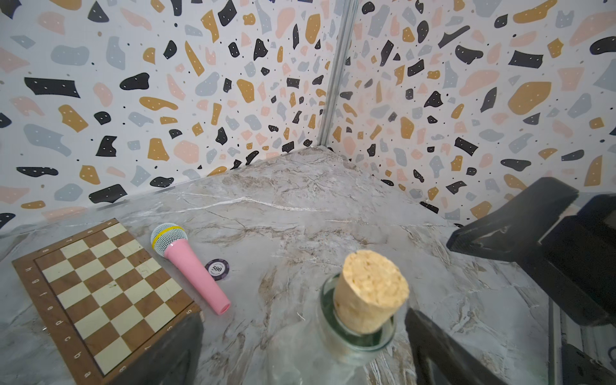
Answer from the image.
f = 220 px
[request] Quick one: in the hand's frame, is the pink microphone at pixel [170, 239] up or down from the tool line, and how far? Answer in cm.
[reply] down by 11.8
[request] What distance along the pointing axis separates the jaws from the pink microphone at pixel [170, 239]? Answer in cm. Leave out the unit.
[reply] 21.5
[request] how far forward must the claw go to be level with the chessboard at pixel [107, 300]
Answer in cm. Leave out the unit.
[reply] 13.0
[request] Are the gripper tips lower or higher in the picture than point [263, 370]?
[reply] higher
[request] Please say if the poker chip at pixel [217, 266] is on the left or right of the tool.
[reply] left
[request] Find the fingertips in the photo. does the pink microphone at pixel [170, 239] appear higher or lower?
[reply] higher
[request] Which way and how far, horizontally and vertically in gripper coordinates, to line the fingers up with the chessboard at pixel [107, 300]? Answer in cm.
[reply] left by 25.2; down by 14.3
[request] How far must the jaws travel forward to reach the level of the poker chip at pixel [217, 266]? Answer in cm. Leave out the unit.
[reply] 21.7
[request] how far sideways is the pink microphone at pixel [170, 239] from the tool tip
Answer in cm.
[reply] left by 21.2
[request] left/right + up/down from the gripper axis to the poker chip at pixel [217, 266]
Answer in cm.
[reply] left by 14.8; down by 17.2
